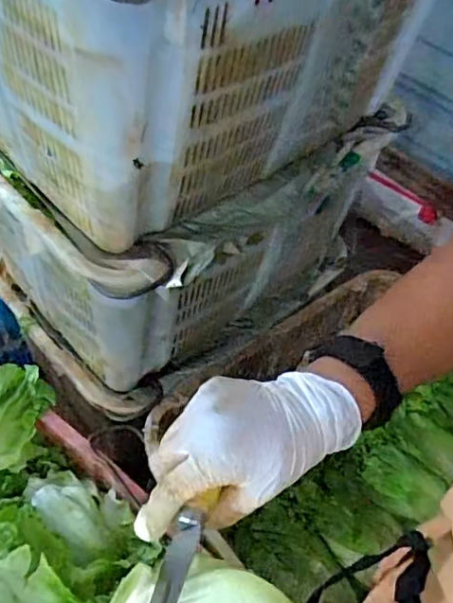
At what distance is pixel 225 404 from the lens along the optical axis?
12.92 inches

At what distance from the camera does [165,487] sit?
11.98 inches

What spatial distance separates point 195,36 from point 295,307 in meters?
0.693

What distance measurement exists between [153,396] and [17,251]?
1.061 ft

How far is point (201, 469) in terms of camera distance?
30.3 cm

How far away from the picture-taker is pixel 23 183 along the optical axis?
71.3 cm

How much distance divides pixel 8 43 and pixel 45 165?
0.137 metres

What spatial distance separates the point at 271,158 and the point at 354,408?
0.485m

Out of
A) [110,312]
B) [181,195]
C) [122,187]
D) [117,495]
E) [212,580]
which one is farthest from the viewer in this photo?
[117,495]

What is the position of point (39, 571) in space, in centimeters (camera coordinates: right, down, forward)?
(-22.4, 32.2, 61.6)

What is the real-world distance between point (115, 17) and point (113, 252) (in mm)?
294

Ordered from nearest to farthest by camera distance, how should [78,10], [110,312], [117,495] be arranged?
[78,10], [110,312], [117,495]

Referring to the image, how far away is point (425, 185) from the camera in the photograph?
1276mm

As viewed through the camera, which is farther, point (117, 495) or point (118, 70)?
point (117, 495)

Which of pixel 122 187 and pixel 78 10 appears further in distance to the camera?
pixel 122 187

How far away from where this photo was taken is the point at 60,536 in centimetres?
68.7

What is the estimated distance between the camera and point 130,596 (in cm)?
28.2

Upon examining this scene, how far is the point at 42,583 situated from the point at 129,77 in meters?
0.566

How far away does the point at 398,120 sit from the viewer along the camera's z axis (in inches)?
36.13

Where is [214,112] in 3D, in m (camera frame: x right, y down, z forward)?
(-0.015, -0.200, 0.573)

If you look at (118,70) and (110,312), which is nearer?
(118,70)

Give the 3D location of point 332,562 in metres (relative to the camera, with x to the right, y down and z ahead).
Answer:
(0.174, 0.440, 0.905)

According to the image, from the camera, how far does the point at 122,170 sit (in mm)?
556
